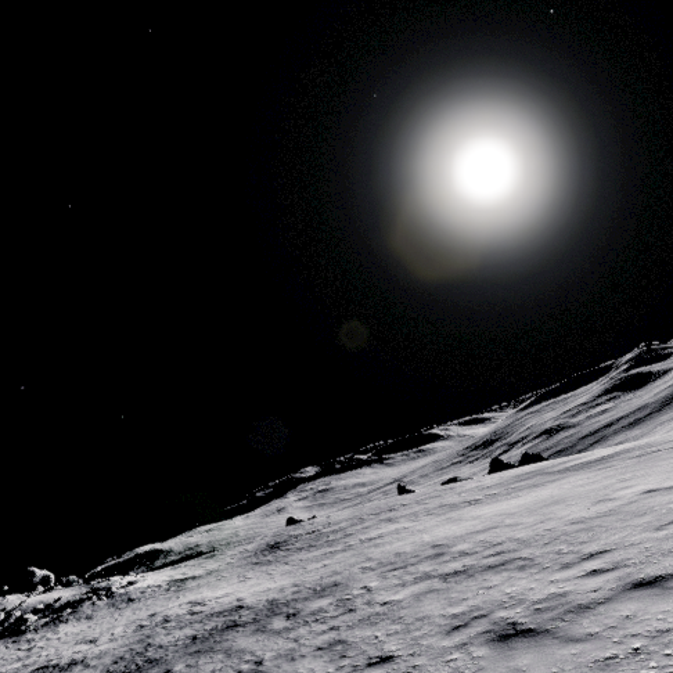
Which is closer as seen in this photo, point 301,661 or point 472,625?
point 472,625

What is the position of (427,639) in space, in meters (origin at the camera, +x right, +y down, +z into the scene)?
(1.46, 4.96, 6.75)

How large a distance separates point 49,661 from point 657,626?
2794cm

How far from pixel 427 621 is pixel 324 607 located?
17.2ft

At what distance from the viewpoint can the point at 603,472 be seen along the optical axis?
16.6 m

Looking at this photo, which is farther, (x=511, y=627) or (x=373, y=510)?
(x=373, y=510)

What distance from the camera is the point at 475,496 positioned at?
23.5 meters

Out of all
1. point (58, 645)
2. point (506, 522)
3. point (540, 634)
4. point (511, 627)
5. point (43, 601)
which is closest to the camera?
point (540, 634)

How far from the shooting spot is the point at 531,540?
33.8 feet

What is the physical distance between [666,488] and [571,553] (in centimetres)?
392

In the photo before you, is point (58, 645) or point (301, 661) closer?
point (301, 661)

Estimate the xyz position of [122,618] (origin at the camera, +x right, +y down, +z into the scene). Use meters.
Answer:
(-14.35, 19.12, 27.18)

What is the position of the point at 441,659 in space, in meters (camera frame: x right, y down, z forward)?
(1.45, 4.57, 5.81)

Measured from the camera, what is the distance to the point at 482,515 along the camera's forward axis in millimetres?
16709

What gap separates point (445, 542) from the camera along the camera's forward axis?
1426 centimetres

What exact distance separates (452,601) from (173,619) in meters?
18.1

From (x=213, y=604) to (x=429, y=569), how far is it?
14.1 meters

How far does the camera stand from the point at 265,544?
42.7 metres

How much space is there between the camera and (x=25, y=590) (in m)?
45.7

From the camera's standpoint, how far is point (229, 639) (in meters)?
12.3

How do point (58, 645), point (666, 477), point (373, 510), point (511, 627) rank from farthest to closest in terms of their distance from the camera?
point (373, 510)
point (58, 645)
point (666, 477)
point (511, 627)

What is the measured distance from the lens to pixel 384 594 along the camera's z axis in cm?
1061

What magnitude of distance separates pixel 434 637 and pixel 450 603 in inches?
60.7
